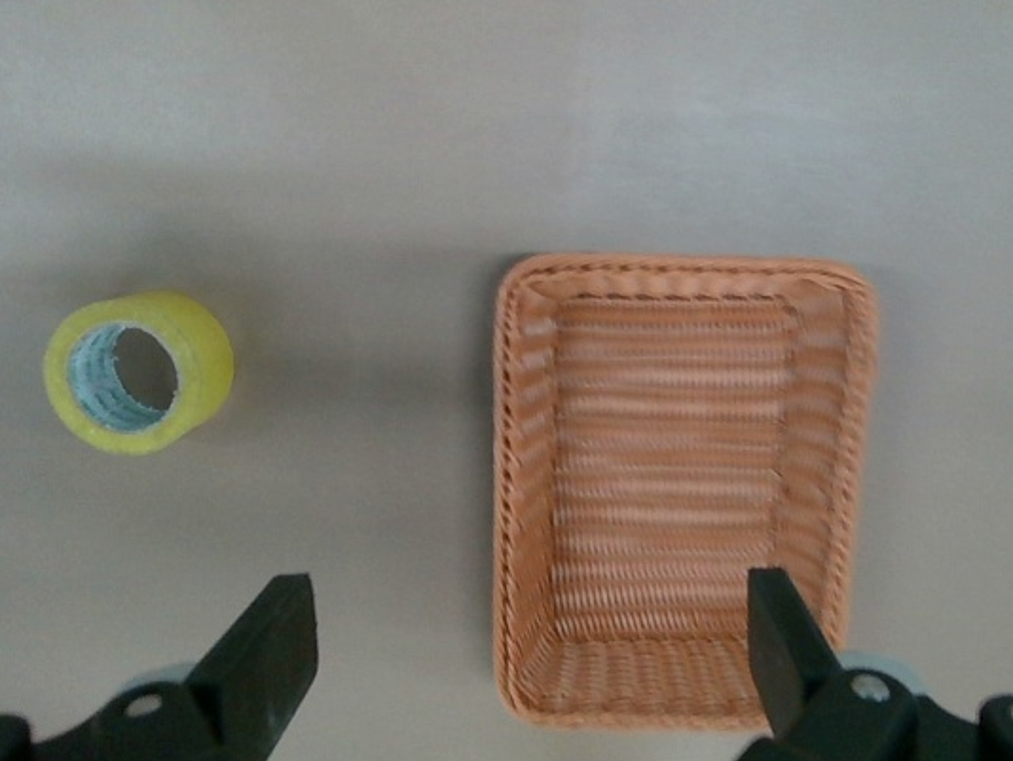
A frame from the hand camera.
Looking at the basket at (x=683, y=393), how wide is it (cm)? 24.2
